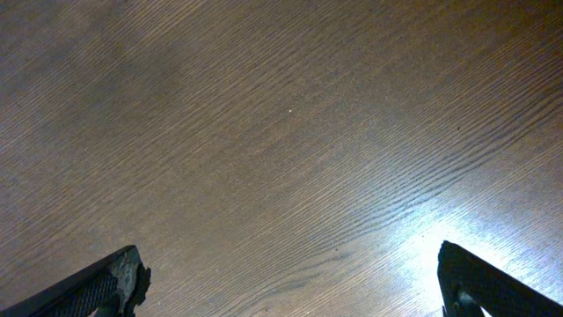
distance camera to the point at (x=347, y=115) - 27 cm
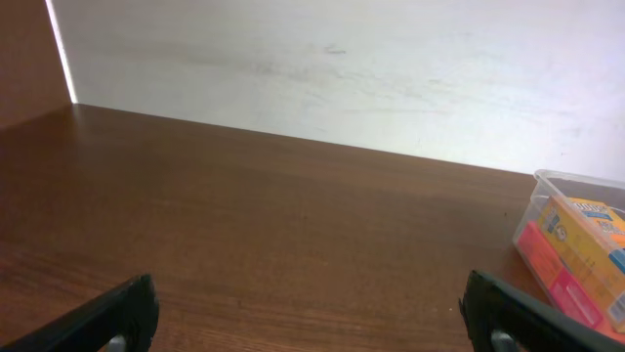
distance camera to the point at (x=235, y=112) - 63 cm
